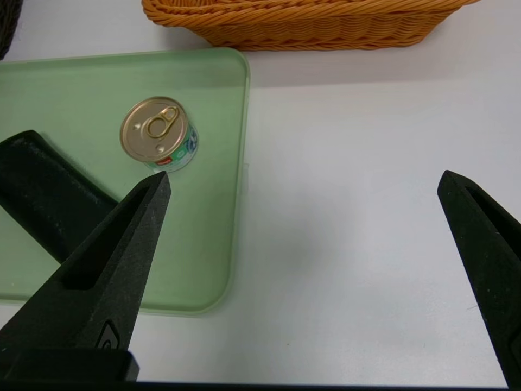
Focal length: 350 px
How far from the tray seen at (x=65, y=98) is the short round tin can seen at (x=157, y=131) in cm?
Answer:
15.6
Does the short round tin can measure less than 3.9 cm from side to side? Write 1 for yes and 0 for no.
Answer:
0
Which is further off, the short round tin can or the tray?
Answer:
tray
